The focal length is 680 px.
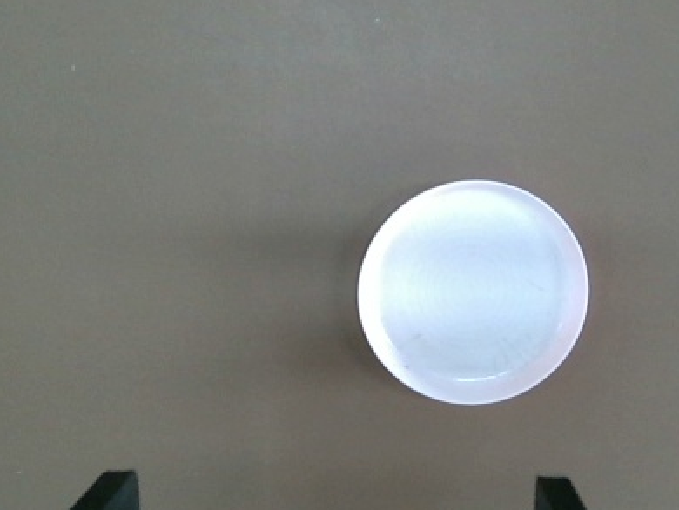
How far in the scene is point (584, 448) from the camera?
57.1cm

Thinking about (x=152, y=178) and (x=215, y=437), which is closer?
(x=152, y=178)

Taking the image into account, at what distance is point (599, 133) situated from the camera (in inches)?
20.62

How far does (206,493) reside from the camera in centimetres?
60.1

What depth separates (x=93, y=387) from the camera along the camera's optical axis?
0.590 meters

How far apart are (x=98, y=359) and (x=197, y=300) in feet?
0.331

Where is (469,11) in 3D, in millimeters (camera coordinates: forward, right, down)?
(514, 101, -190)

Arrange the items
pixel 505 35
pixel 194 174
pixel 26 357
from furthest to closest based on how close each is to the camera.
pixel 26 357
pixel 194 174
pixel 505 35

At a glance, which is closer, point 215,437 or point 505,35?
point 505,35

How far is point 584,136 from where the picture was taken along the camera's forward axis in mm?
525

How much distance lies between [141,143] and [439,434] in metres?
0.346

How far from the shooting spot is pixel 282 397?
1.905 feet

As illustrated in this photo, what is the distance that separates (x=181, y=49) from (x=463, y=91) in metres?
0.224

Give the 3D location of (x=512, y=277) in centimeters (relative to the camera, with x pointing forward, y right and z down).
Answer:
(54.7, 14.3, 1.9)

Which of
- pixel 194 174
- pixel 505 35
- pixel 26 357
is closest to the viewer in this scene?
pixel 505 35

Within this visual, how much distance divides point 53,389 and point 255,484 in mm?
191

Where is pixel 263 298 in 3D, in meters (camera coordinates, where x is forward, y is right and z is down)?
(0.566, -0.062, 0.036)

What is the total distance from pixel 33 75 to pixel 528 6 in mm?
392

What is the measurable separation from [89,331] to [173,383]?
8.2 cm

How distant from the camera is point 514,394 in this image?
54.7 centimetres

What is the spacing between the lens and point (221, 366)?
579 mm

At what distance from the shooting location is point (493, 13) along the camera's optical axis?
1.685 ft

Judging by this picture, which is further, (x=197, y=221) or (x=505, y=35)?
(x=197, y=221)
